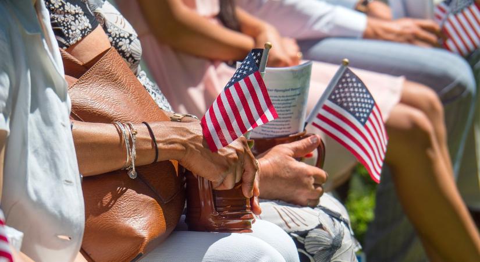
<question>The silver bangle bracelet at [133, 149]: how long, in metres? Leave out the unit.</question>
<answer>0.07</answer>
<question>Which is at less depth: the american flag on stick at [352, 120] or the wooden flag pole at [262, 73]?</question>
<answer>wooden flag pole</answer>
<question>In the actual world, the silver bangle bracelet at [133, 149] is how far from the wooden flag pole at [262, 73], in metres? Leave out the unit.</question>
<answer>0.24</answer>
